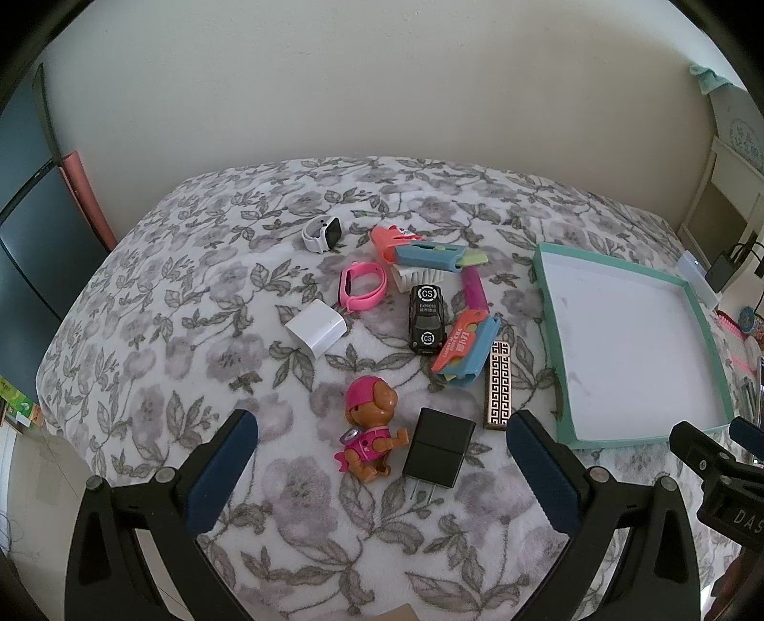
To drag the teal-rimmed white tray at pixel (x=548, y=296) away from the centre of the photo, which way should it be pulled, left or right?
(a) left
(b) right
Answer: b
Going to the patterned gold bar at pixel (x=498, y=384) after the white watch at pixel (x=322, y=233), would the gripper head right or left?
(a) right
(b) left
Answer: a
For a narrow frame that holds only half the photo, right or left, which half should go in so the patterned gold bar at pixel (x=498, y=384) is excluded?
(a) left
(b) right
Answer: a
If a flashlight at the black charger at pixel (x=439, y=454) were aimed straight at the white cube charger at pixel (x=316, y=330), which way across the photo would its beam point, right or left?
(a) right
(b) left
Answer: b
